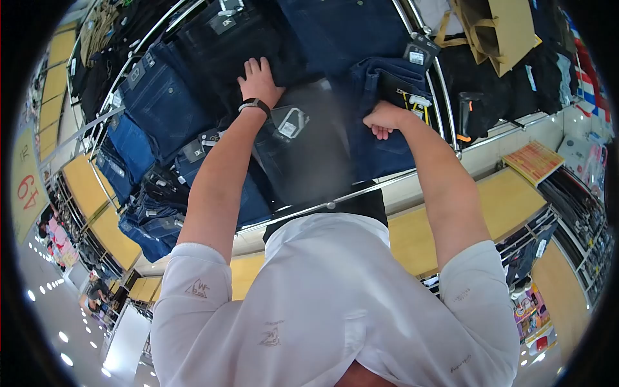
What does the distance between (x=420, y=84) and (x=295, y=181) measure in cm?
45.5

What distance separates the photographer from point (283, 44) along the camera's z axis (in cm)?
38.9

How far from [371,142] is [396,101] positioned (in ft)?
0.441

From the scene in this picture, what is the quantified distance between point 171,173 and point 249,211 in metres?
0.347

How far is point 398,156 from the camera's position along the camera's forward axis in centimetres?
48.9

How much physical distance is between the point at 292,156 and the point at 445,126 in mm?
468

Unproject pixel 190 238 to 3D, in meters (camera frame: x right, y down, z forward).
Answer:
(-0.162, 0.064, 0.212)

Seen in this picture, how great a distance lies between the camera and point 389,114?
415mm

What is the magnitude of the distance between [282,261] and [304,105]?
398mm

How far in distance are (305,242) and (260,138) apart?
0.340 meters

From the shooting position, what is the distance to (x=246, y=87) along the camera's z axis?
1.377 ft

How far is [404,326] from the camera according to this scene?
0.156m

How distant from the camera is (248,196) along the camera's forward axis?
0.630 m

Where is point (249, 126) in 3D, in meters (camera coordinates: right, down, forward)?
(-0.132, -0.122, 0.362)

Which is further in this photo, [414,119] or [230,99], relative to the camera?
[230,99]

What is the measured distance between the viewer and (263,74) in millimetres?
407

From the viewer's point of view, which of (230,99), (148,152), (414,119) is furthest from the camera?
(148,152)

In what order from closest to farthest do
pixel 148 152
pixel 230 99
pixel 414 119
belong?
1. pixel 414 119
2. pixel 230 99
3. pixel 148 152

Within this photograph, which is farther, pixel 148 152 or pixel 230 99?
pixel 148 152

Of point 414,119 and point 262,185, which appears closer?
point 414,119

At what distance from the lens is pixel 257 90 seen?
0.415 meters

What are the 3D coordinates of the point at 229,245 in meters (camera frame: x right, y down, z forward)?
(-0.122, 0.079, 0.250)

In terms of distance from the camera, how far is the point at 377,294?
0.665 feet
